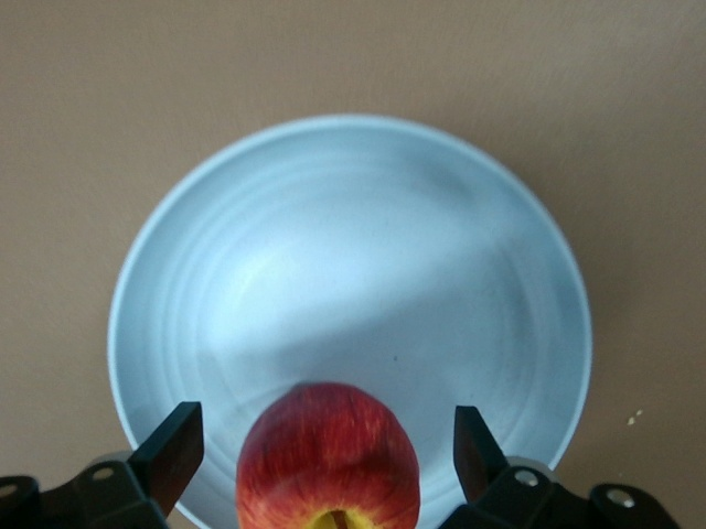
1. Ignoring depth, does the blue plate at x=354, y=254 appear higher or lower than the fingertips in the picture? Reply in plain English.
In the picture, the blue plate at x=354, y=254 appears higher than the fingertips.
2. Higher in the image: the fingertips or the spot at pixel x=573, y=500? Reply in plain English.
In the image, the fingertips appear higher than the spot at pixel x=573, y=500.
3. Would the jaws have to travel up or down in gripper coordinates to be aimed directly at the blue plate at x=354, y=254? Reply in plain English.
To aim directly at the blue plate at x=354, y=254, the end effector must shift, in its own frame, up.
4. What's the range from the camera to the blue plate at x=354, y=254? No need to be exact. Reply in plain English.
The depth of the blue plate is 190 mm.
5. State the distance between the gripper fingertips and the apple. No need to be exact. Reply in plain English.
Right now, the apple is 16 mm from the gripper tips.
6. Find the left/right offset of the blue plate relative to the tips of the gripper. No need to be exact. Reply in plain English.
The TCP must translate sideways to align with the blue plate, by 9 mm to the right.
